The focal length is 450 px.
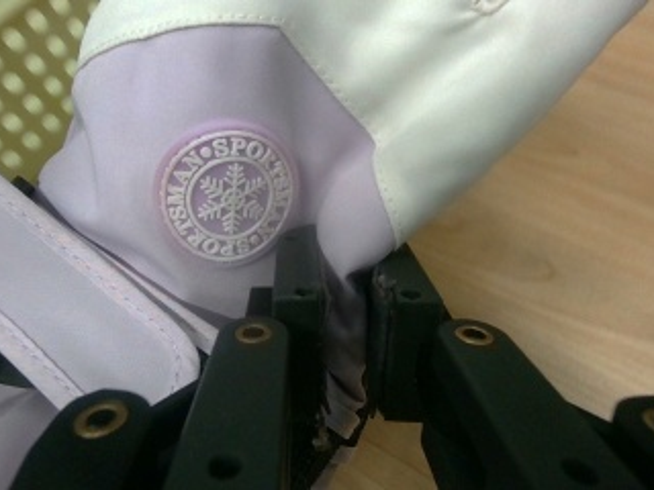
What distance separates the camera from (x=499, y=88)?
0.08 meters

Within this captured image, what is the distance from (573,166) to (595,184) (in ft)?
0.04

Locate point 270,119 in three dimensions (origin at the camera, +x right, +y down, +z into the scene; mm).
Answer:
(-11, -24, 85)

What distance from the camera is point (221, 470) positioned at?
0.05 meters

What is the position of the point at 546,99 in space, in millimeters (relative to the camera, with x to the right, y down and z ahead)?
(39, -26, 83)

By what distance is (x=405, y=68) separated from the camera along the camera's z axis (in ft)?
0.27

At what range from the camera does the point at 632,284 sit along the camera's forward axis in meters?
0.19

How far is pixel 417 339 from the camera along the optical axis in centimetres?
7.9

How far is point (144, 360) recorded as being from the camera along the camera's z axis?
0.278ft

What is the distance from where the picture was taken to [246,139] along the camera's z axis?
0.279 feet

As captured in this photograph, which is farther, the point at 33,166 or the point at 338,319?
the point at 33,166

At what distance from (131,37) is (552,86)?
77 millimetres

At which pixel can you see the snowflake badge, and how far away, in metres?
[227,192], 0.089 metres

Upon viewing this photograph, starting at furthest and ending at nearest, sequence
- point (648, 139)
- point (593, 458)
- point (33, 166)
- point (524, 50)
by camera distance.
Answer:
point (33, 166) → point (648, 139) → point (524, 50) → point (593, 458)

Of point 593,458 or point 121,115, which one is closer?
point 593,458

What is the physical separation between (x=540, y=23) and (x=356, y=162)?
39 millimetres

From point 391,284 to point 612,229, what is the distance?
6.41 inches

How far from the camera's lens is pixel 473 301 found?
0.638ft
